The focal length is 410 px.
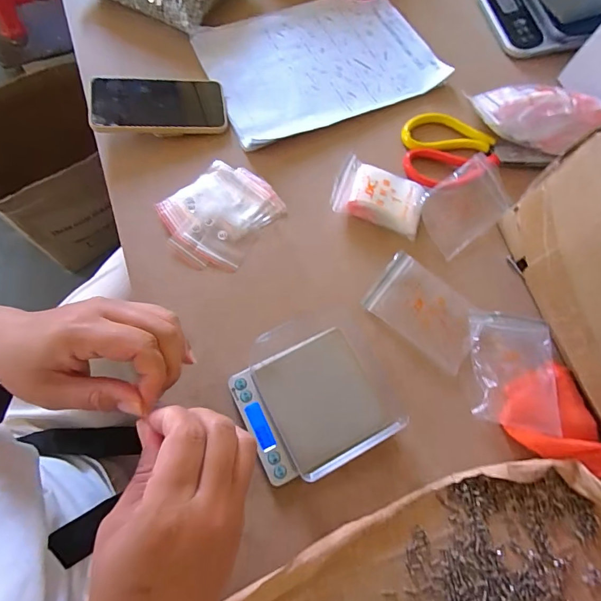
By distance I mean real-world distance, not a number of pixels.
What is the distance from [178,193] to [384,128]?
27.0 centimetres

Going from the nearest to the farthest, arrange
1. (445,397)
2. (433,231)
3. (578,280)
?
1. (578,280)
2. (445,397)
3. (433,231)

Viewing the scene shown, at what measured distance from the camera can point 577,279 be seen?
36.0 centimetres

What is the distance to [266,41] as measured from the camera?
1.814 ft

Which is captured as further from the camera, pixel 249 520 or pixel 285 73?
pixel 285 73

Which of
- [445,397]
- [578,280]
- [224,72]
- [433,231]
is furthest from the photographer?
[224,72]

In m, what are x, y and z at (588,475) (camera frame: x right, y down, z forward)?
(0.257, 0.154, 0.386)

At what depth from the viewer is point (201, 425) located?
232 millimetres

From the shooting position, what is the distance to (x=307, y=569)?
0.351 metres

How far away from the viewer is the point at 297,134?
19.62 inches

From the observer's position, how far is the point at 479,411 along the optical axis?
1.363 feet

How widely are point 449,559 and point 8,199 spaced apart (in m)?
0.981

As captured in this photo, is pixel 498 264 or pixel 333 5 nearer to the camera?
pixel 498 264

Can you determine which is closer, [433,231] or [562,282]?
[562,282]

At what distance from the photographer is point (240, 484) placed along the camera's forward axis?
0.789 ft

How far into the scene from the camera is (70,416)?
0.448 metres

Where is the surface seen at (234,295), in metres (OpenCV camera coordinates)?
(-0.072, -0.008, 0.442)

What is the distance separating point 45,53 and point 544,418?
1768mm

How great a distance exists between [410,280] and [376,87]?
276 millimetres

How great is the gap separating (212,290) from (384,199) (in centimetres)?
21.7

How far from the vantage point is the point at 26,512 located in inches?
10.89

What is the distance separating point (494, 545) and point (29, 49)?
72.17 inches

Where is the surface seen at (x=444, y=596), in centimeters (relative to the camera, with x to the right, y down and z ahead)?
(12.2, 25.0, 37.1)
